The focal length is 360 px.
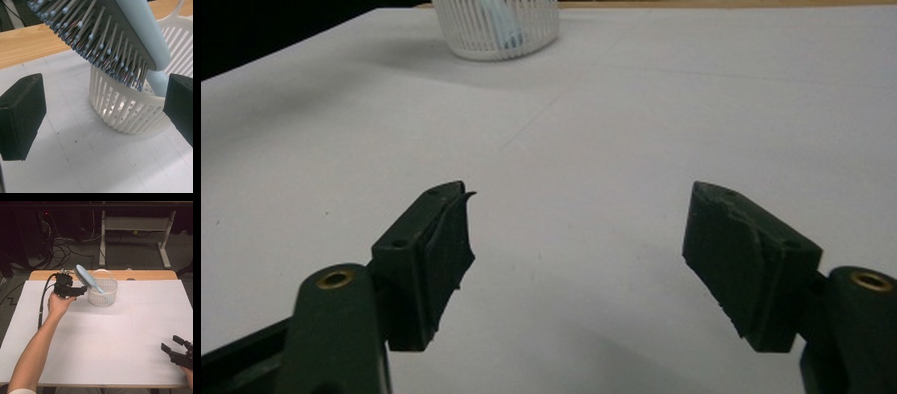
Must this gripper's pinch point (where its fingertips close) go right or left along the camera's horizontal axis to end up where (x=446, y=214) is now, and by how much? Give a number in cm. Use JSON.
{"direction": "left", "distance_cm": 3.3}

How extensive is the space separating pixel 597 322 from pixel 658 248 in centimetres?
4.6

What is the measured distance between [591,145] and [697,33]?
19.3cm

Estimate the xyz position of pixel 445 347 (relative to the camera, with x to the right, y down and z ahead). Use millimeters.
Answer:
(-41, 60, 143)

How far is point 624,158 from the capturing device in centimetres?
21.3

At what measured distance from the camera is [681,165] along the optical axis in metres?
0.201

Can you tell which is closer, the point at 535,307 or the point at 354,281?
the point at 354,281

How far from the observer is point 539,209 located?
19.2 cm

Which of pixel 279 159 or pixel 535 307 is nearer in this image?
pixel 535 307

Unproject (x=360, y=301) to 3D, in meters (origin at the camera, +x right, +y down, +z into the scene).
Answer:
(-0.033, 0.018, 0.062)

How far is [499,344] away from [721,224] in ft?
0.318

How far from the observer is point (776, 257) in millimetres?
71

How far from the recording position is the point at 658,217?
17.6cm

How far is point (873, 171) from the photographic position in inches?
6.95

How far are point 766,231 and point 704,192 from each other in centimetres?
2.3

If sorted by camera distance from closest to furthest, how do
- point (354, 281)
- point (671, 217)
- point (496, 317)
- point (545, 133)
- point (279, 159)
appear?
point (354, 281) < point (496, 317) < point (671, 217) < point (545, 133) < point (279, 159)

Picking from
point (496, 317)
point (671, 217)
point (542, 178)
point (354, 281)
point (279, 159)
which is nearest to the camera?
point (354, 281)

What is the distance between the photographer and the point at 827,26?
296mm

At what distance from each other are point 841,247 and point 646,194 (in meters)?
0.085

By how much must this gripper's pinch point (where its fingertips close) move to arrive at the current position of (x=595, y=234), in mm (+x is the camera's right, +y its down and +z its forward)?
(15, 9, 62)

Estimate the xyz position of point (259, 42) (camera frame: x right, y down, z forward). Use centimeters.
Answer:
(-50.4, -27.3, 61.9)

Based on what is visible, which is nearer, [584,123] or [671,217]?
[671,217]

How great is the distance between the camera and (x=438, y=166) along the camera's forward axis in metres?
0.235

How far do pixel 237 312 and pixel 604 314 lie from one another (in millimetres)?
175

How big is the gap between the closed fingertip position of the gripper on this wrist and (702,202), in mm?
37

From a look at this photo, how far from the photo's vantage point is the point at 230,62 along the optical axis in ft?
1.946

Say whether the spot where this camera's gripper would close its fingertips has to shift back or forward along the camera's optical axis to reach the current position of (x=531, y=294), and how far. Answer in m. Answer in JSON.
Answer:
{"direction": "forward", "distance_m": 0.042}
